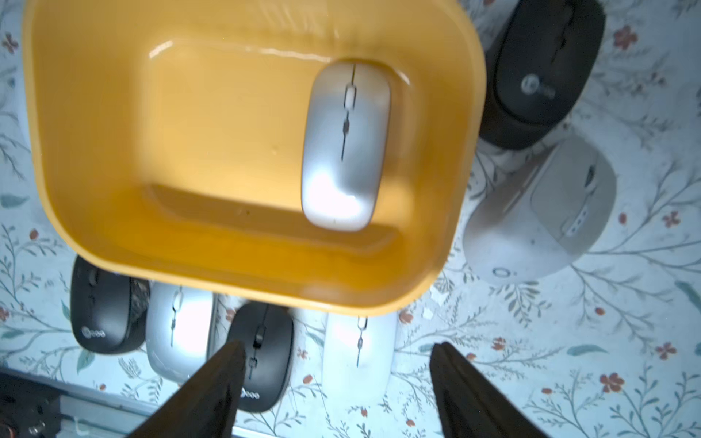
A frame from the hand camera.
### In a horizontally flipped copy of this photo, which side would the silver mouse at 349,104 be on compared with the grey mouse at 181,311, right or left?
left

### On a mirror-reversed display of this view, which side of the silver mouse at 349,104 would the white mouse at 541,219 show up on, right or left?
left

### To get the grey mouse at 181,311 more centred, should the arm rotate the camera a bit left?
yes

